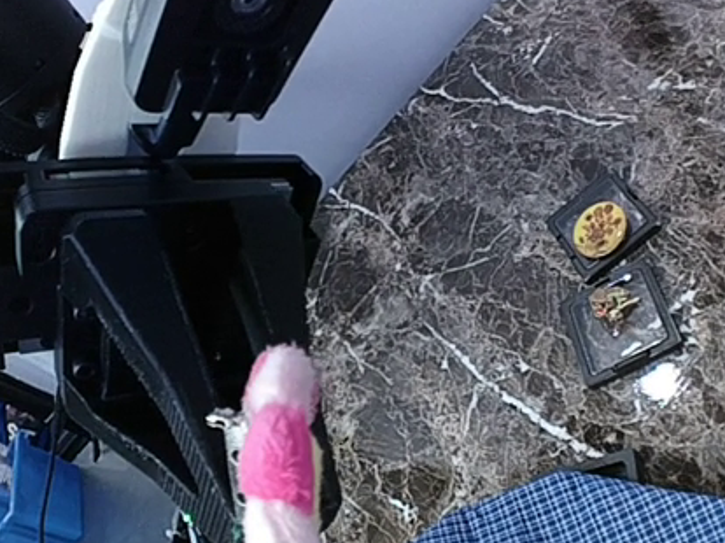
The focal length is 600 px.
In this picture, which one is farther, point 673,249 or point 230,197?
point 673,249

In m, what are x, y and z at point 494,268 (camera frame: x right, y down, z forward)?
(0.108, -0.002, 0.483)

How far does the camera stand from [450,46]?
2.252ft

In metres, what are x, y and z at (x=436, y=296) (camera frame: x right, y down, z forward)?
(0.064, 0.022, 0.511)

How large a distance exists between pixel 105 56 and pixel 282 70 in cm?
4.7

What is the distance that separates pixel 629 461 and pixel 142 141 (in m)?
0.306

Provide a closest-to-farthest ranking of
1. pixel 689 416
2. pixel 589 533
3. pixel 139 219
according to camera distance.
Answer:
1. pixel 139 219
2. pixel 589 533
3. pixel 689 416

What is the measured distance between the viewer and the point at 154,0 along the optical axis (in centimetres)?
10.6

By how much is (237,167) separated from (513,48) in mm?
517

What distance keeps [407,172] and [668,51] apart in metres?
0.291

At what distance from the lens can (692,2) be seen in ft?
1.481

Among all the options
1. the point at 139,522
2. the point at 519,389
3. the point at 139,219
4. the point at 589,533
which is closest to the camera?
the point at 139,219

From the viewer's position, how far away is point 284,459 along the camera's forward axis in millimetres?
83

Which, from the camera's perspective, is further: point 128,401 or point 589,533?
point 589,533

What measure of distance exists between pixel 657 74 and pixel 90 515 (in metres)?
0.838

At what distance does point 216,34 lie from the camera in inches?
4.53

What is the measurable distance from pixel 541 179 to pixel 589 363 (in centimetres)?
17.7

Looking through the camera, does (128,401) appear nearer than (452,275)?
Yes

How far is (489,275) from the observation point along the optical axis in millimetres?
483

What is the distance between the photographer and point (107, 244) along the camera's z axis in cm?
12.7

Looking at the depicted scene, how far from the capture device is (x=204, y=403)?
11.5 cm

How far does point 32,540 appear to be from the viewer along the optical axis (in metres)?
0.669

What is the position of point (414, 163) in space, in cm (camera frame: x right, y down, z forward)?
(5.5, -11.2, 62.3)
